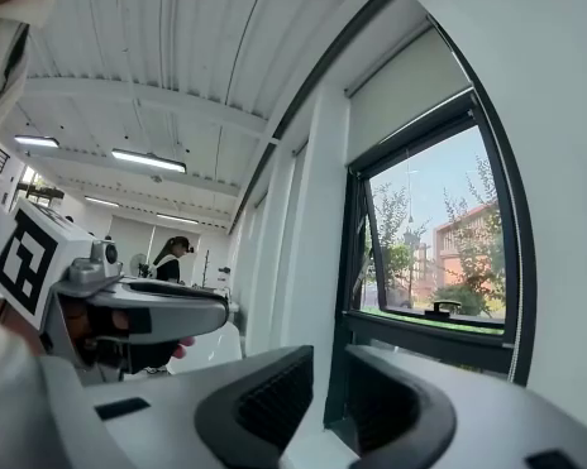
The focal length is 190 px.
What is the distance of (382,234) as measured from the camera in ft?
3.129

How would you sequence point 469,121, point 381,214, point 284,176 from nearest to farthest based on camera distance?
point 469,121
point 381,214
point 284,176

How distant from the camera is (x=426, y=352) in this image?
440 mm

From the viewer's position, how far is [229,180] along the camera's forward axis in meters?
3.425

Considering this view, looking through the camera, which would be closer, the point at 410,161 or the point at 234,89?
the point at 410,161

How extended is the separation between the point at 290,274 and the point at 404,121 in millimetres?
844

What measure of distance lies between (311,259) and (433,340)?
1.919 ft

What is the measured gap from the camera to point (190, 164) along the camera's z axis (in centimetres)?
305.5

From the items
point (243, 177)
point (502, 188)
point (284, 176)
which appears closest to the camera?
point (502, 188)

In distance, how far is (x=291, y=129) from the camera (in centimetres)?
174.4

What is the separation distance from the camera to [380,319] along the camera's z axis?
2.118 feet

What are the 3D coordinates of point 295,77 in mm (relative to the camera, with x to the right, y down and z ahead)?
(-30, -1210, 1273)

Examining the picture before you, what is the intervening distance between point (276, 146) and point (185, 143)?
1420mm

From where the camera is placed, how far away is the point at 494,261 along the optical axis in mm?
443

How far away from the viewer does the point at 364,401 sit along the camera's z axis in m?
0.073

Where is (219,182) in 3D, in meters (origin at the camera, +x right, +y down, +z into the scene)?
(-1.395, -0.971, 3.532)

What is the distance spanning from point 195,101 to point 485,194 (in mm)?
2493

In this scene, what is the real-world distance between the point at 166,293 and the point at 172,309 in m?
0.020

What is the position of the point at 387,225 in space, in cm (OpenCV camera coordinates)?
(49.3, -5.3, 92.4)

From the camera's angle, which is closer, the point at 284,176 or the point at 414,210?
the point at 414,210

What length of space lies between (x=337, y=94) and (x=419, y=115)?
77.7 centimetres

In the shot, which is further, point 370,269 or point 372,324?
point 370,269

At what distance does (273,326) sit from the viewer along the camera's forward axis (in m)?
1.507
